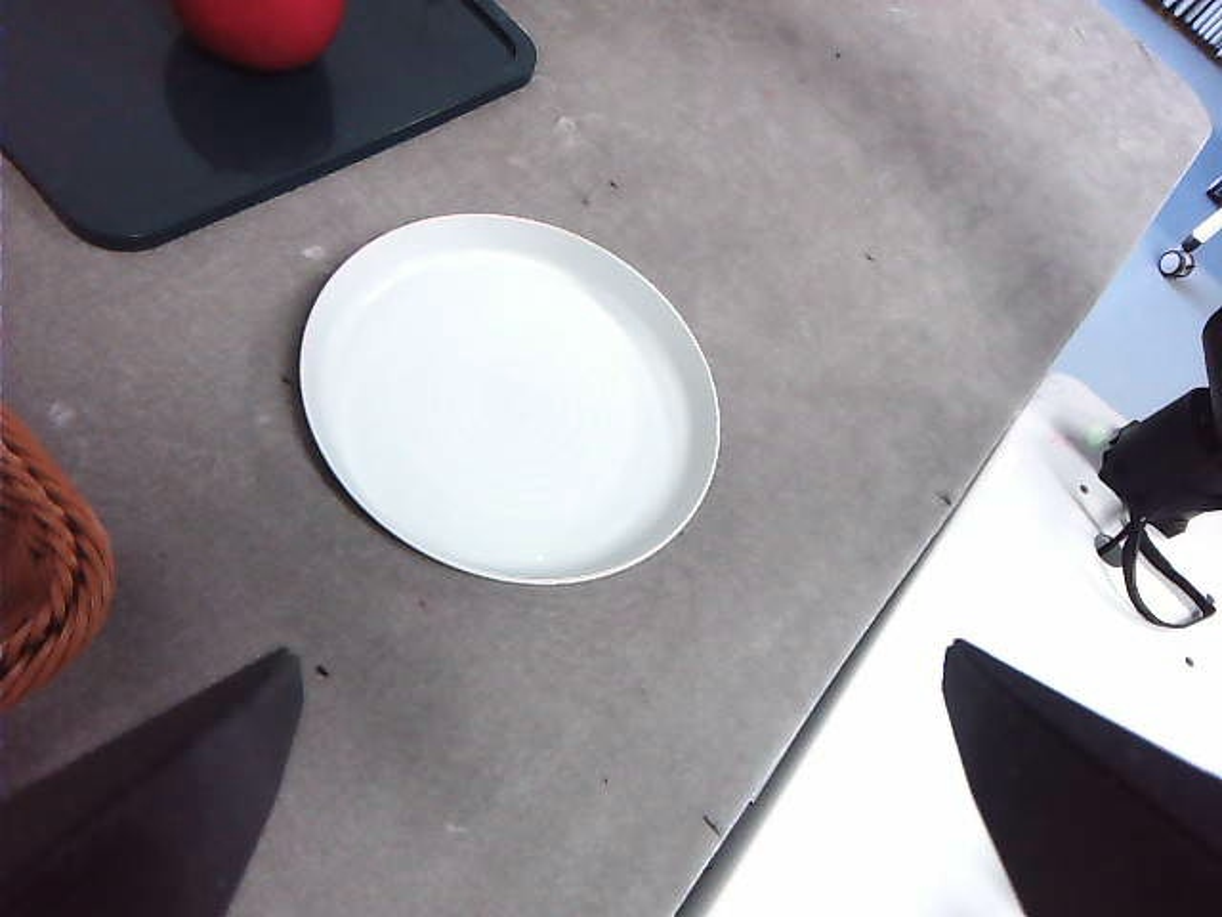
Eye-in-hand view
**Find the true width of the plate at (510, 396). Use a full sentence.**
The plate at (510, 396) measures 18.8cm across.

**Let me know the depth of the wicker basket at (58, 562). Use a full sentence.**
The distance between the camera and the wicker basket at (58, 562) comes out to 24.3cm.

